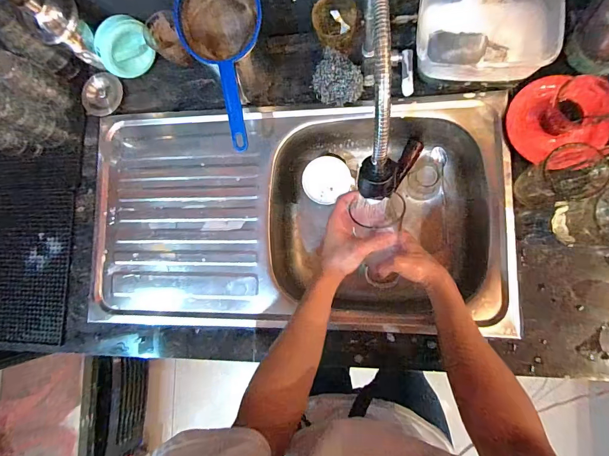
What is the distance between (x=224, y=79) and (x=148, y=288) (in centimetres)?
39.1

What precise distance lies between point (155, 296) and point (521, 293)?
61.9 cm

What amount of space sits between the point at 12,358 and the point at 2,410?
0.147 meters

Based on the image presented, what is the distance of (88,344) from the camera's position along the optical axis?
25.73 inches

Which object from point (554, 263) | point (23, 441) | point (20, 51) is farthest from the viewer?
point (23, 441)

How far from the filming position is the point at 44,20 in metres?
0.552

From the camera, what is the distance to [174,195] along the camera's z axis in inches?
26.01

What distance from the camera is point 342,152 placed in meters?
0.737

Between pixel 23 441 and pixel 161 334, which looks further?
pixel 23 441

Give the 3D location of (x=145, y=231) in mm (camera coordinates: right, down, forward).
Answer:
(-300, 6, 657)

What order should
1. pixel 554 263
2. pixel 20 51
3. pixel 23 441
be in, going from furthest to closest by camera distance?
1. pixel 23 441
2. pixel 20 51
3. pixel 554 263

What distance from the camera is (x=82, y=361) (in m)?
1.200

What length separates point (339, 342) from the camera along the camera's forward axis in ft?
1.908

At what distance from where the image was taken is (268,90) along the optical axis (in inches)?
26.23

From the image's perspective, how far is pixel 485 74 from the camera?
1.829 feet

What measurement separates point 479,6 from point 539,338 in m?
0.535

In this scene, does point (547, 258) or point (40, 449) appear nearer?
point (547, 258)

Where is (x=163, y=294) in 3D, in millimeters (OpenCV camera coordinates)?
(-256, 120, 633)

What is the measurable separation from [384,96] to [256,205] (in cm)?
35.5

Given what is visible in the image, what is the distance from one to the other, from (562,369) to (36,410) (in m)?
1.417

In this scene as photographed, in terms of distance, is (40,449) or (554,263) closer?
(554,263)

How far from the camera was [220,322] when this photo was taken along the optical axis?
627 millimetres

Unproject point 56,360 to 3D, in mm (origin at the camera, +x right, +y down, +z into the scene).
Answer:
(-797, 425, 1120)
